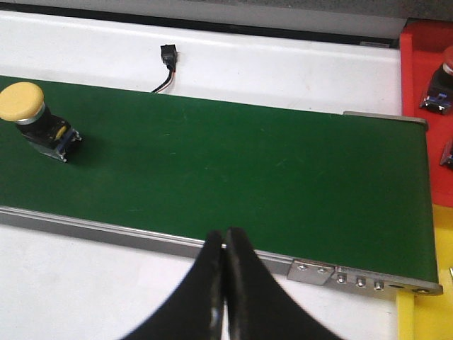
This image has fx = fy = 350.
**Question:** Vertically, in the gripper's view, how far is the yellow tray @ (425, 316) from the jaws' center line in cm?
**Answer:** down 17

**Question:** If the end effector travels 6 cm straight along where it's pointed, does it stop short of the yellow tray? Return a boolean.
**Answer:** True

**Question:** how far is the hand from the yellow button @ (23, 98) at the finger tips
Give it in cm. Just the number.
**Answer:** 25

**Question:** which way to nudge the arm for the yellow tray, left or right
**Answer:** right

